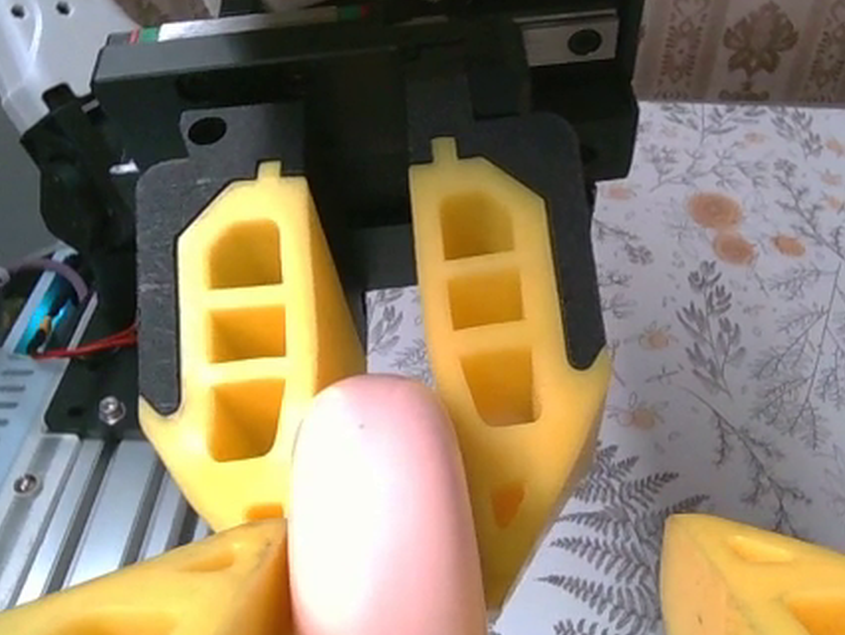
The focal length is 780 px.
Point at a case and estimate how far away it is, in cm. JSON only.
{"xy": [389, 568], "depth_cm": 7.7}
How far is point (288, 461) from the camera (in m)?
0.104
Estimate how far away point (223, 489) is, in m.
0.104
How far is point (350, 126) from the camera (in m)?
0.135
